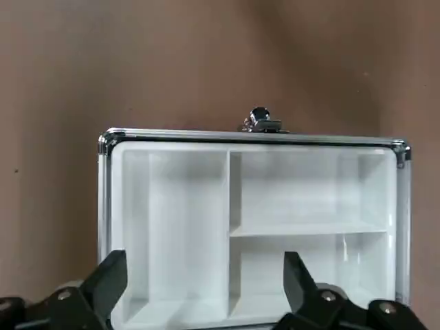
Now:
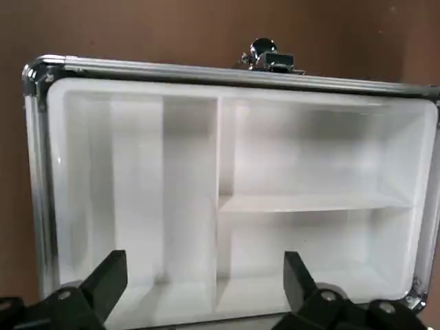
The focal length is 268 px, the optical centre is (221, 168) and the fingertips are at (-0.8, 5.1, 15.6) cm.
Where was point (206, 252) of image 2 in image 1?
[221, 272]
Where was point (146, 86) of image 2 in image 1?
[177, 145]
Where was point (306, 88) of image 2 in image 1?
[292, 142]
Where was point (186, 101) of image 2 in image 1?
[204, 154]
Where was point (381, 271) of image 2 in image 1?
[370, 289]
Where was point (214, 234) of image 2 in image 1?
[227, 255]
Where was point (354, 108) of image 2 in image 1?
[331, 155]
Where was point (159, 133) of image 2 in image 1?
[185, 178]
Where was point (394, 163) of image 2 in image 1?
[369, 196]
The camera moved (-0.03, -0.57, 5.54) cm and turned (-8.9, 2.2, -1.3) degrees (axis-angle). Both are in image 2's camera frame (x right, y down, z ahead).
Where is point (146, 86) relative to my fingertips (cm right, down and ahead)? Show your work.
In image 1: (177, 145)
Lens distortion: small
Corrected for the turn = (177, 145) rotated by (8.9, -2.2, 1.3) degrees = (166, 101)
Shift in x = 166 - 146 = 20 px
Pixels from centre = 166 - 221 = -55 px
Depth = (focal length × move right - pixels from centre × move ahead) / shift = (268 × (-0.03) - (-55) × 5.54) / 20 = (-8.04 - (-304.7)) / 20 = 296.66 / 20 = 14.8 cm
Right of the camera = (x - centre x) × depth / focal length = (146 - 221) × 14.8 / 268 = -4.1 cm
Down from the camera = (y - centre y) × depth / focal length = (86 - 168) × 14.8 / 268 = -4.5 cm
Offset = (right, down, depth) - fingertips = (-4.1, -4.5, 14.8) - (-0.8, 5.1, 15.6) = (-3.3, -9.6, -0.8) cm
Would closing now pinch that exact spot? no
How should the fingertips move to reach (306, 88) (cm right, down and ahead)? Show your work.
In image 1: (292, 142)
Lens distortion: small
Corrected for the turn = (292, 142) rotated by (8.9, -2.2, 1.3) degrees = (284, 101)
Shift in x = 284 - 306 = -22 px
Pixels from centre = 284 - 221 = 63 px
Depth = (focal length × move right - pixels from centre × move ahead) / shift = (268 × (-0.03) - 63 × 5.54) / (-22) = (-8.04 - 349.02) / (-22) = -357.06 / (-22) = 16.2 cm
Right of the camera = (x - centre x) × depth / focal length = (306 - 221) × 16.2 / 268 = 5.1 cm
Down from the camera = (y - centre y) × depth / focal length = (88 - 168) × 16.2 / 268 = -4.8 cm
Offset = (right, down, depth) - fingertips = (5.1, -4.8, 16.2) - (-0.8, 5.1, 15.6) = (5.9, -9.9, 0.6) cm
Would closing now pinch that exact spot? no
